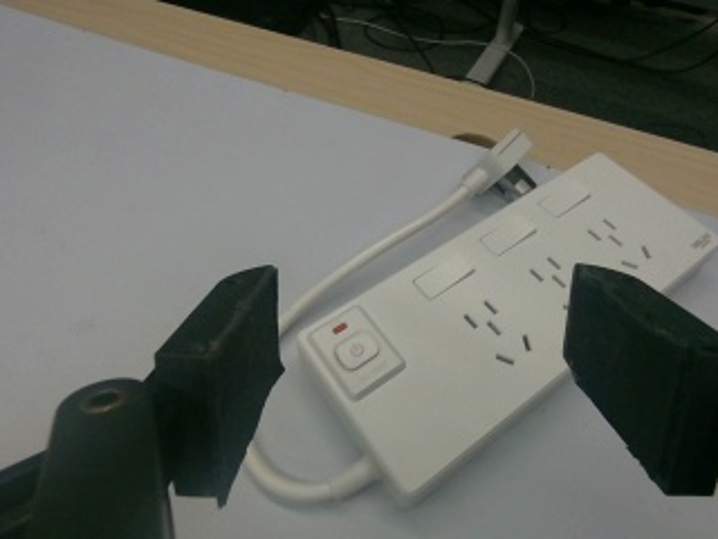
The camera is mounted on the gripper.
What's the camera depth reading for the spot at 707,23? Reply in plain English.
The depth is 1.647 m.

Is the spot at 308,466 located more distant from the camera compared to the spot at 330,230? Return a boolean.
false

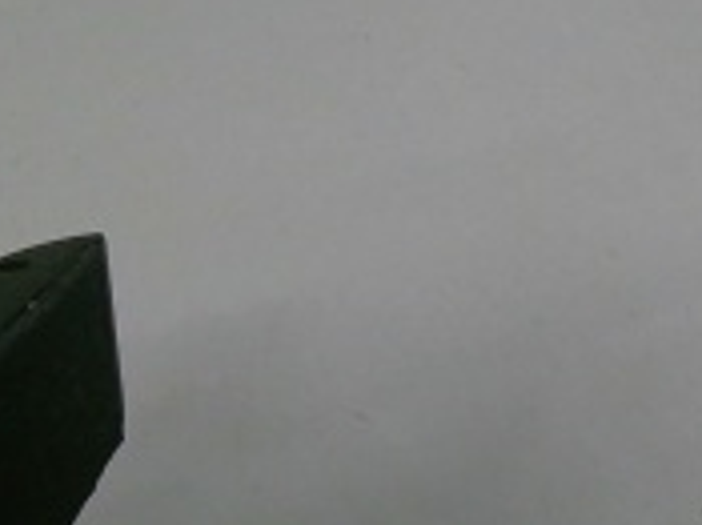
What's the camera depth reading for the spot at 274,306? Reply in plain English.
The depth is 0.147 m.

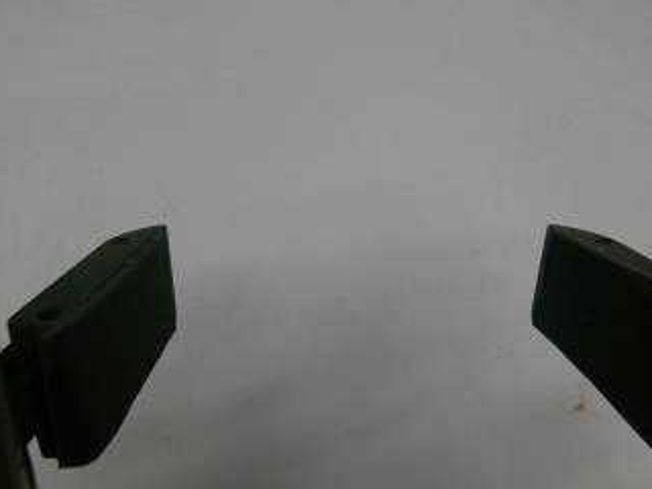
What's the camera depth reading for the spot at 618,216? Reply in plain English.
The depth is 0.171 m.

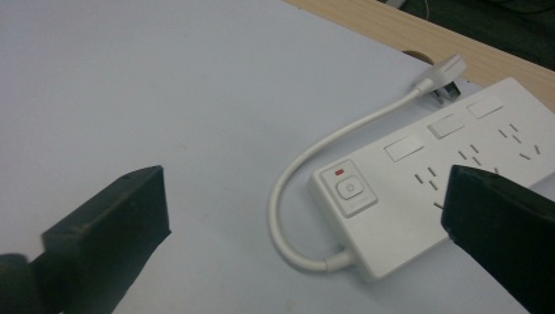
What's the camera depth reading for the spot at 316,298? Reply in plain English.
The depth is 0.196 m.

